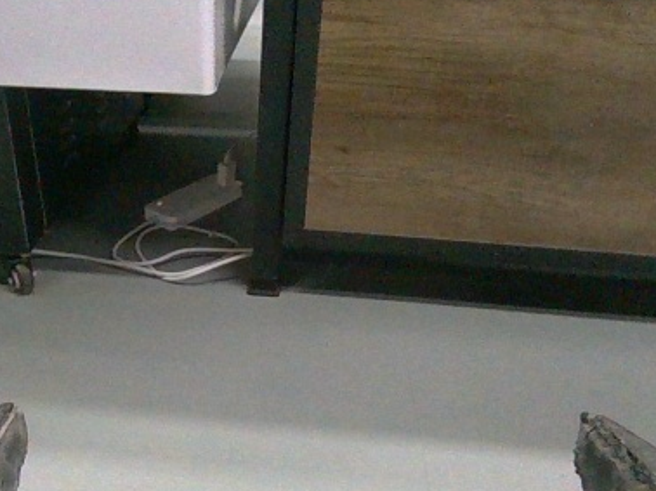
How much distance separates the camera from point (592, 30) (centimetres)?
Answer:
Around 88.9 centimetres.
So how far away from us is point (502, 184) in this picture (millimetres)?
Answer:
Around 981 millimetres.
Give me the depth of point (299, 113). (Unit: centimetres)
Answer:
Around 92.9 centimetres.
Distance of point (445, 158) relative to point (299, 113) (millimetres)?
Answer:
Around 205 millimetres.
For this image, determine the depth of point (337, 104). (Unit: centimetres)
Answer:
Around 92.6 centimetres.
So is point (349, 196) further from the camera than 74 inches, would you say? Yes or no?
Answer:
No.
